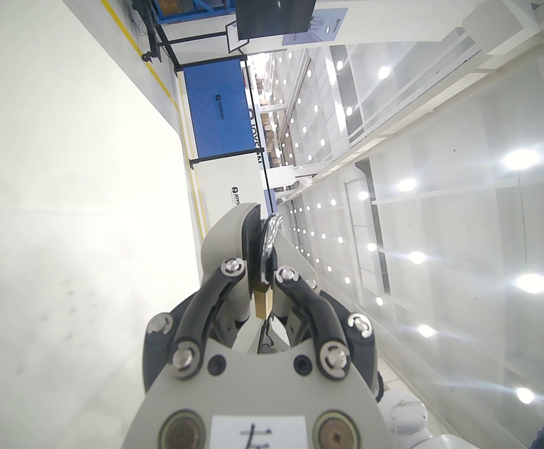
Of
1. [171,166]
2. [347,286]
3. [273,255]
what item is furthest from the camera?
[347,286]

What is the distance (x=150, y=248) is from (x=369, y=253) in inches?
230.82

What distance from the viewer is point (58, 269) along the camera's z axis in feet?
0.614

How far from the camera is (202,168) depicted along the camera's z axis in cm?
296.1

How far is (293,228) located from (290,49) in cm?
578.1

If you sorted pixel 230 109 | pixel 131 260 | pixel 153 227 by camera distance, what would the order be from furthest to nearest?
pixel 230 109, pixel 153 227, pixel 131 260

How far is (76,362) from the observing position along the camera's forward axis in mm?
190

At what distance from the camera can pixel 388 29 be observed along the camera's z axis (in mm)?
2603

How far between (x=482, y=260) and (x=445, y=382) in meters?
2.695

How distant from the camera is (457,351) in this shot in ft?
11.455

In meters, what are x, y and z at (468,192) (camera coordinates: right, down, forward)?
(3.343, -0.522, 3.129)

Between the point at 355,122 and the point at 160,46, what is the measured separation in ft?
14.167

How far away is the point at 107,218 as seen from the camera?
0.879 feet

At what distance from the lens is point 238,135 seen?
9.634ft

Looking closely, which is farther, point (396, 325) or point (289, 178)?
point (289, 178)

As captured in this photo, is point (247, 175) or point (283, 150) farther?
point (283, 150)

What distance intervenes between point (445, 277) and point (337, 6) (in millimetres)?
4602

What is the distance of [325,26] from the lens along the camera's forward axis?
99.48 inches

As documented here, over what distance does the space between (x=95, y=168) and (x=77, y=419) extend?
28.1cm

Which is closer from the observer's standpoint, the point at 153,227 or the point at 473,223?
the point at 153,227

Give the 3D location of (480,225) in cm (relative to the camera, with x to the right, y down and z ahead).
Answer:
(345.6, 2.1, 301.4)

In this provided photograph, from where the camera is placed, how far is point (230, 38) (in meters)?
2.183

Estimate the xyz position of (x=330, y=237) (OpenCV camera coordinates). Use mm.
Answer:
(2224, 429, 6870)
